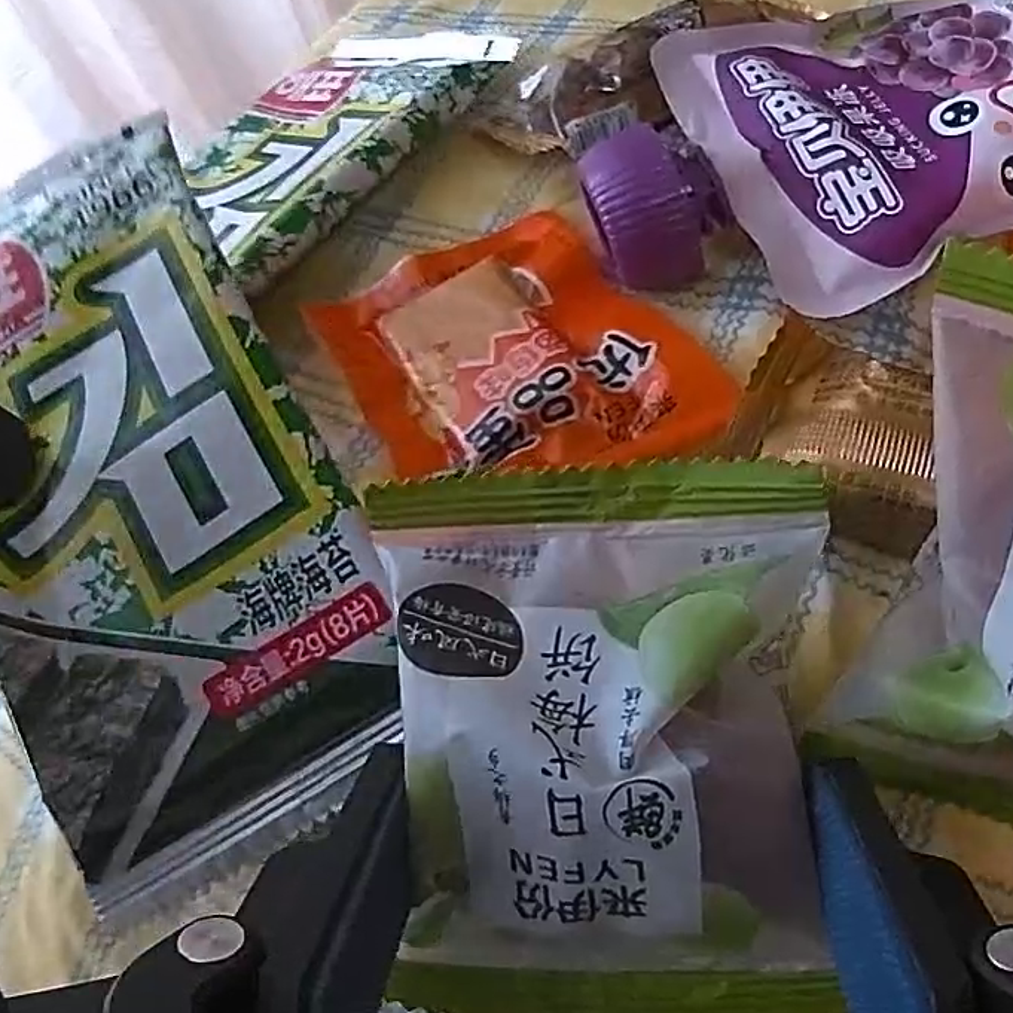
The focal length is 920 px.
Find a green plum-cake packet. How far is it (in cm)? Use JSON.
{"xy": [601, 722], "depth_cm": 11.2}
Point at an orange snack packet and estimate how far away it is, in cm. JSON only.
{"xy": [518, 363], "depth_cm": 16.1}
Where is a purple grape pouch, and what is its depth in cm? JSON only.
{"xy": [876, 139], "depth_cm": 16.6}
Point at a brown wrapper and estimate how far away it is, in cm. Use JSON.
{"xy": [609, 67], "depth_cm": 18.7}
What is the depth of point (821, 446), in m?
0.139
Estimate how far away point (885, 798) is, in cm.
12.6
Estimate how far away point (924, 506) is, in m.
0.134
